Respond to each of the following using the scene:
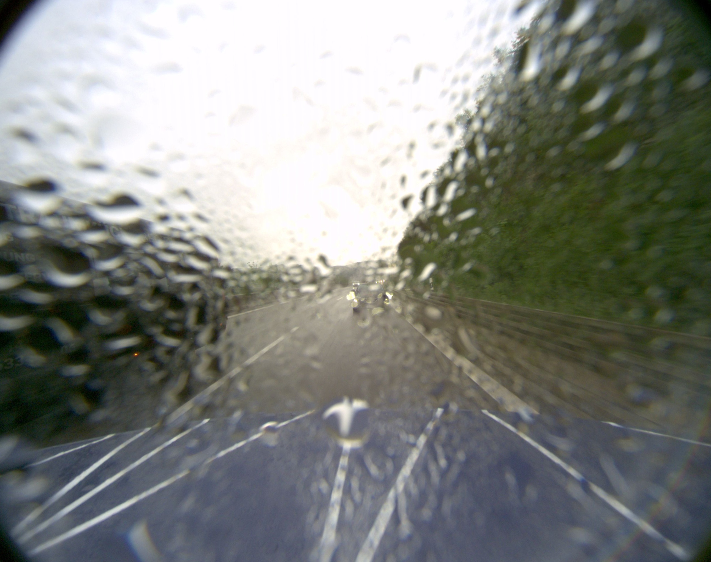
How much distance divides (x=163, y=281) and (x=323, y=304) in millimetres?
13888

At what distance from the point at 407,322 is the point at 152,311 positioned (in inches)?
311

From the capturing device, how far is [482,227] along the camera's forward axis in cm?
1426

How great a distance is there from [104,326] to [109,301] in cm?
33

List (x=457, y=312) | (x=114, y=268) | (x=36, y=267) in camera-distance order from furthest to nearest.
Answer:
1. (x=457, y=312)
2. (x=114, y=268)
3. (x=36, y=267)

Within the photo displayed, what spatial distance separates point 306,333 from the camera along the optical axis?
808 cm

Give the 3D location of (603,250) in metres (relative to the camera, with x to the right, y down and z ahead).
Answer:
(5.16, -0.68, 5.22)

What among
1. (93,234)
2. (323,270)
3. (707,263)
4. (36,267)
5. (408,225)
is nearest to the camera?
(36,267)

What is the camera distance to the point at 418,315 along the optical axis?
1089cm

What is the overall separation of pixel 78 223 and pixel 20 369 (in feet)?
5.31

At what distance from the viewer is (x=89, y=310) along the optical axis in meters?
2.89

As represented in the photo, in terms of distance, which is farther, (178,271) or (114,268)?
(178,271)

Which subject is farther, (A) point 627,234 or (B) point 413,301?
(B) point 413,301

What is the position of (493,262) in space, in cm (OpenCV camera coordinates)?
(505, -79, 926)

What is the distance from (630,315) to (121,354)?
785cm

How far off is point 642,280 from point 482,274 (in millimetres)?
6427

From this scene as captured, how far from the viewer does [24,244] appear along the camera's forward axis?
2.42m

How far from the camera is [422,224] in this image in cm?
5066

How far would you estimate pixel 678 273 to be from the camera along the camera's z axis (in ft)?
12.2

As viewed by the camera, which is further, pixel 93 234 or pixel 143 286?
pixel 143 286

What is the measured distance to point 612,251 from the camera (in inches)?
201

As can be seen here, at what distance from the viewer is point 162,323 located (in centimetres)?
387

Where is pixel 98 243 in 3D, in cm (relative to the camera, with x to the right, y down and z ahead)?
(-320, -49, 310)
